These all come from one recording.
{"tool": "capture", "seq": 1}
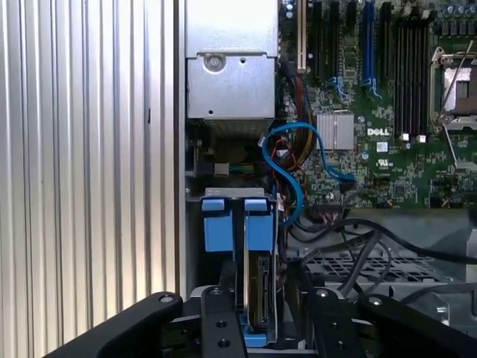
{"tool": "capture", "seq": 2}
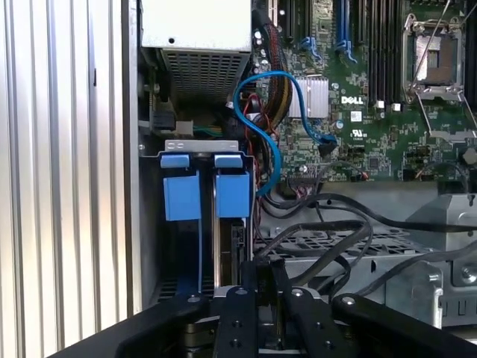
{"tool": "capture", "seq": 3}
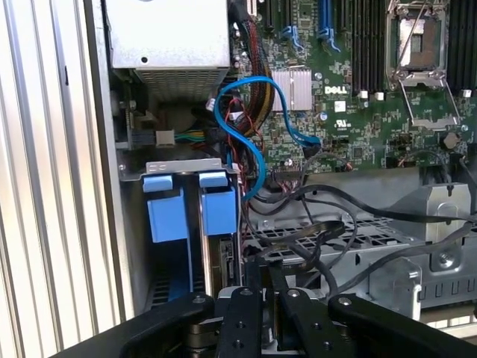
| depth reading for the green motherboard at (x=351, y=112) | 33.7cm |
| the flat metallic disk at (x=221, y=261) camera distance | 19.2cm |
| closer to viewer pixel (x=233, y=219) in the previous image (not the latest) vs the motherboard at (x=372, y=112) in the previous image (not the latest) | pixel (x=233, y=219) in the previous image (not the latest) |
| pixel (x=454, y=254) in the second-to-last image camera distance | 22.9cm |
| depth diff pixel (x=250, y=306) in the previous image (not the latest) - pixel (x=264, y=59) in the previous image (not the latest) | -19.0cm |
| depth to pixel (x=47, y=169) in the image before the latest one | 30.0cm |
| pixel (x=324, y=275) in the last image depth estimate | 25.3cm |
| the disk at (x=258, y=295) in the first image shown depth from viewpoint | 23.0cm |
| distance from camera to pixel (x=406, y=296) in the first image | 27.6cm |
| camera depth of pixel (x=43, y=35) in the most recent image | 28.1cm |
